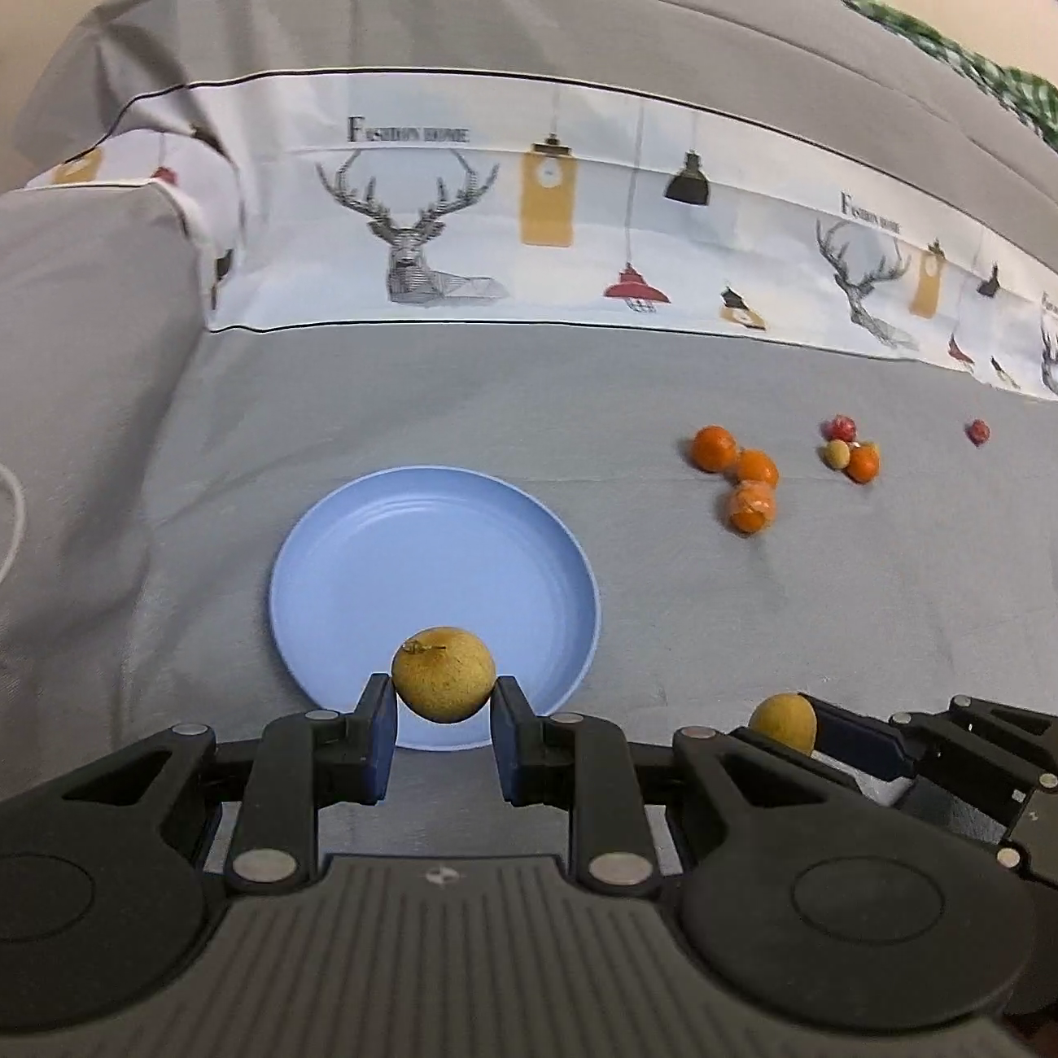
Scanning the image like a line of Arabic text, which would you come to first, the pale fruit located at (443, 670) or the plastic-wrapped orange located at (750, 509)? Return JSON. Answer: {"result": "the plastic-wrapped orange"}
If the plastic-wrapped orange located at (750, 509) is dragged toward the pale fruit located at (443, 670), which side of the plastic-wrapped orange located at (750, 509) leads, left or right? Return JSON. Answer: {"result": "left"}
